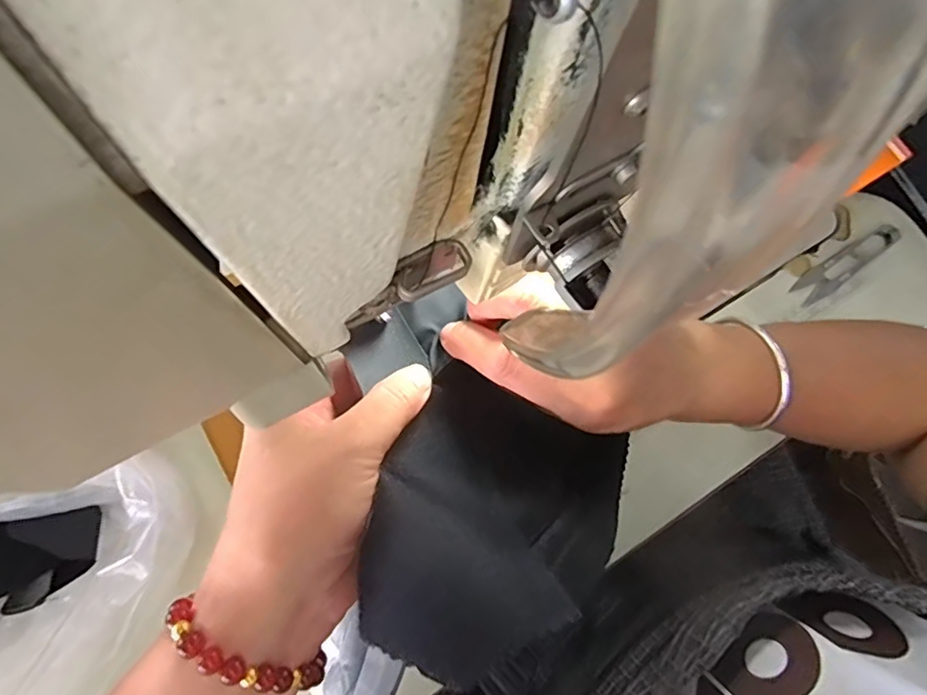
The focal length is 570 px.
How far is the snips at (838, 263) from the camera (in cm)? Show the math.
Edges: (800, 305), (898, 230)
Physical size ~ 10.6 cm
Apparent size = sqrt((898 - 800)**2 + (305 - 230)**2) = 123 px
Distance = focal length * physical size / apparent size = 570 * 10.6 / 123 = 49.1 cm
